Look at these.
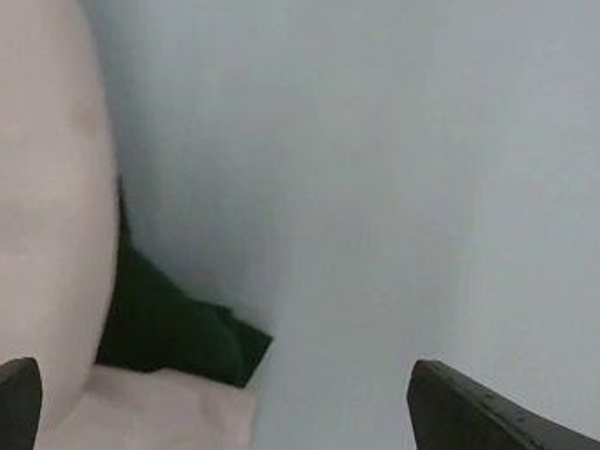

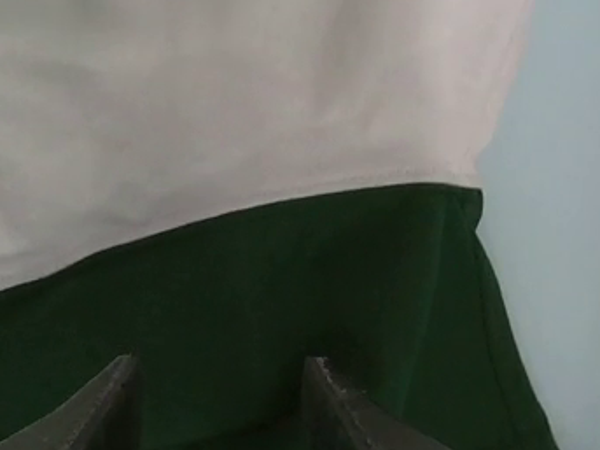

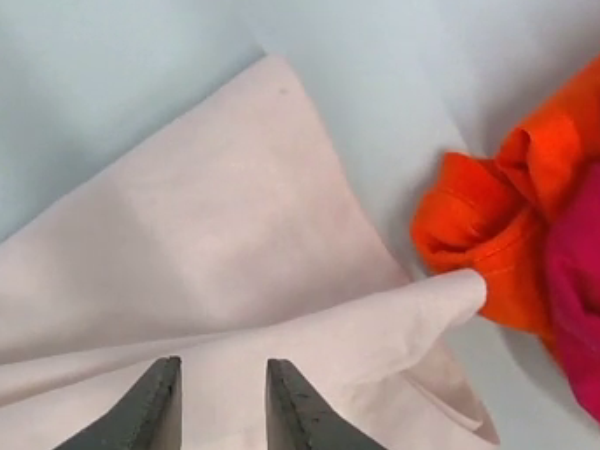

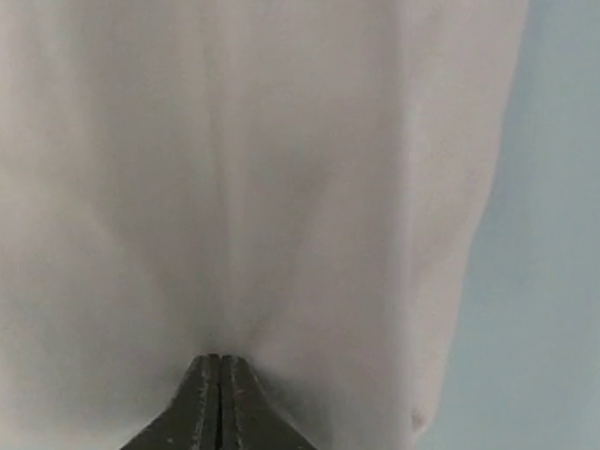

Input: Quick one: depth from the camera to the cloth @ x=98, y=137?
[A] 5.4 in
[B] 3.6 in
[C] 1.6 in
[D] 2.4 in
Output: [A]
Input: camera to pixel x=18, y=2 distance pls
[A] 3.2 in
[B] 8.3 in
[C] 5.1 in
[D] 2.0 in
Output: [C]
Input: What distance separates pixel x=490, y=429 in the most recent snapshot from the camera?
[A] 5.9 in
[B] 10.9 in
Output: [A]
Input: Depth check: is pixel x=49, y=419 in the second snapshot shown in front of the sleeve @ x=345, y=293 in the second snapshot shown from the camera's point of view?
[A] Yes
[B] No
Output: [A]
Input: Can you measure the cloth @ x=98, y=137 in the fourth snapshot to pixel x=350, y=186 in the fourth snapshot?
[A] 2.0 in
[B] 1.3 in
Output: [A]
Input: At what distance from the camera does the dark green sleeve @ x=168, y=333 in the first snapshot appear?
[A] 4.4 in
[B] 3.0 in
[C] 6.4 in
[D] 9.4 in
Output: [D]
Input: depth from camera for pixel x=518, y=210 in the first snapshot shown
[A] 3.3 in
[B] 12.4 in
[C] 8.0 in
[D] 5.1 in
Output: [B]
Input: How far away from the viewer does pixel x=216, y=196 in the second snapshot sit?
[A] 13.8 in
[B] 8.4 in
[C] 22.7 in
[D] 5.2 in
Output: [B]
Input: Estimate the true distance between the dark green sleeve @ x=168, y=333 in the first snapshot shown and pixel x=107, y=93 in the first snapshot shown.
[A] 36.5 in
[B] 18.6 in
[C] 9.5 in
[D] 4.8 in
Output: [D]
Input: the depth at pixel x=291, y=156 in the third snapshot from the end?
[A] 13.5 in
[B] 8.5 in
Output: [B]
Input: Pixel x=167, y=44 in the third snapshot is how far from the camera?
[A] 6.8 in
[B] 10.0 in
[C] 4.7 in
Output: [B]
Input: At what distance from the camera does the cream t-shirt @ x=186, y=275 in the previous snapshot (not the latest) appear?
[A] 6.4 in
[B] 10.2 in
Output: [B]
